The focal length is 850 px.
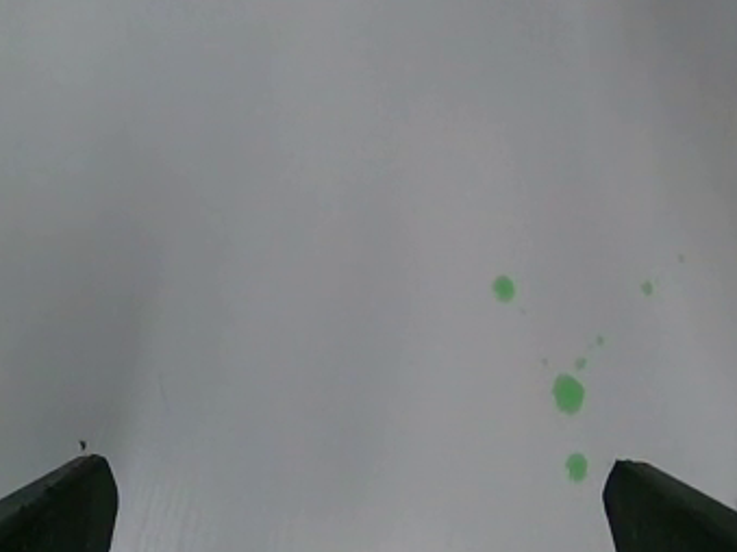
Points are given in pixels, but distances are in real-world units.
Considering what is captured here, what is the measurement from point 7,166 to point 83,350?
0.217ft

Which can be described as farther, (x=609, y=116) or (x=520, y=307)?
(x=609, y=116)

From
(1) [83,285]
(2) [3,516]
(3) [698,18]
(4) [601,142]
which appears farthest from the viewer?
(3) [698,18]

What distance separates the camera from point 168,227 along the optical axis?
31.2 cm

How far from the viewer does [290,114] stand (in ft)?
1.134

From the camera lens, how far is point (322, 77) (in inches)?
14.03

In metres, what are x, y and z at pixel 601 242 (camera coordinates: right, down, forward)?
(0.114, -0.016, 0.420)

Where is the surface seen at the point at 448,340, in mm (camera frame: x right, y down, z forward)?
(35, 28, 365)

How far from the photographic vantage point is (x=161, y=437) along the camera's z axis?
0.974 ft

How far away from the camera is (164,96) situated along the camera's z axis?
32.1 cm

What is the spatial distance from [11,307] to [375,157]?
0.157 m

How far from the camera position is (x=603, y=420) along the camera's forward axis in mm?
402

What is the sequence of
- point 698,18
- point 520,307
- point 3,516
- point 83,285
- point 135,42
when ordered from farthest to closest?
point 698,18 → point 520,307 → point 135,42 → point 83,285 → point 3,516

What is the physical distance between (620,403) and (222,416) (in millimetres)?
204

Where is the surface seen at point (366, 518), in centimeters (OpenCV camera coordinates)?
(-0.1, 9.7, 33.0)

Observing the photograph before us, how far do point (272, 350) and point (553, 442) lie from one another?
144mm

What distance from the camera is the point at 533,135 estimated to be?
40.9cm

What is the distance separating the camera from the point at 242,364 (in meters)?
0.317

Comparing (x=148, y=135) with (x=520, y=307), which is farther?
(x=520, y=307)

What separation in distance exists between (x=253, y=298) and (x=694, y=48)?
30.3 centimetres

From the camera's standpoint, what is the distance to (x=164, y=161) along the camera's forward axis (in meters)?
0.316

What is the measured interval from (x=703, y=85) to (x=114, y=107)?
326 mm
